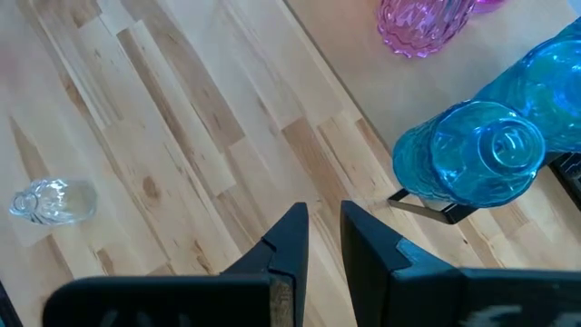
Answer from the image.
Question: Measuring in pixels up from the bottom edge of the photo, is the blue vase at pixel <468, 157> at a lesser height than the pink vase at pixel <420, 23>?
[1] no
[2] yes
Answer: 2

Question: If this scene were split into depth-ordered layers for compositing, would the layer for the pink vase at pixel <420, 23> sit below the layer for the blue vase at pixel <468, 157>?
[1] yes
[2] no
Answer: 1

